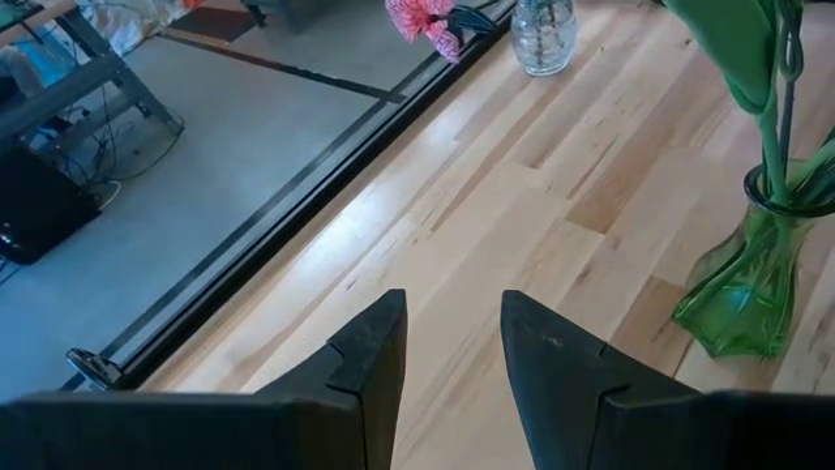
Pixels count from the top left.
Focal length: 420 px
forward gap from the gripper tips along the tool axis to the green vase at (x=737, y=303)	123 millimetres
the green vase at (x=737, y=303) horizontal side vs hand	right
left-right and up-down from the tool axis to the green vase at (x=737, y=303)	right by 176 millimetres, then down by 65 millimetres
